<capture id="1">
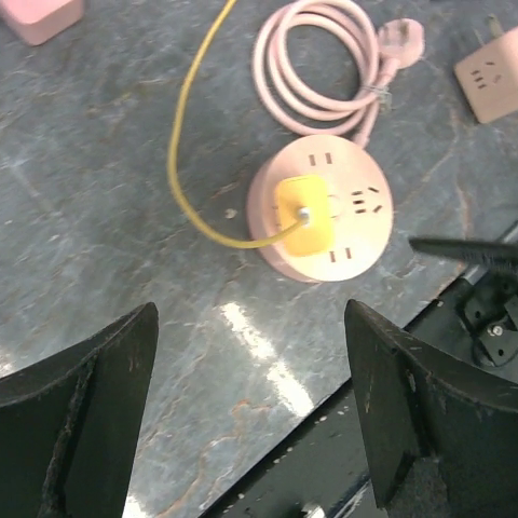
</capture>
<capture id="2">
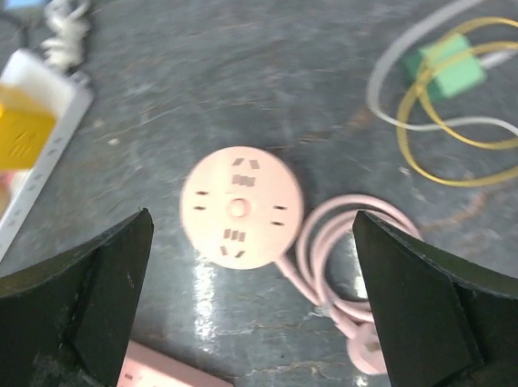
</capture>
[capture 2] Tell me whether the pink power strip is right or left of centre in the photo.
left
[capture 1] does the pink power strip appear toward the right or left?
left
